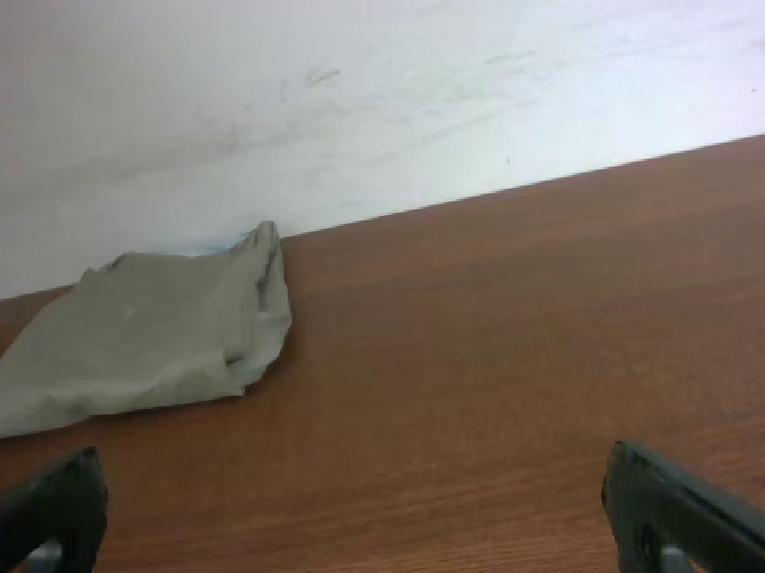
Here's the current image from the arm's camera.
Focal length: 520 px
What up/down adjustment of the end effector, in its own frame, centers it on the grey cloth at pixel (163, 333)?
Down by 17.1 centimetres
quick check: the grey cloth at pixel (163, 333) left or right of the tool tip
left
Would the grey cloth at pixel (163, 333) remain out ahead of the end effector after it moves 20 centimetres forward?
Yes
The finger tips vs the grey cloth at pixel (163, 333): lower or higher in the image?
Lower
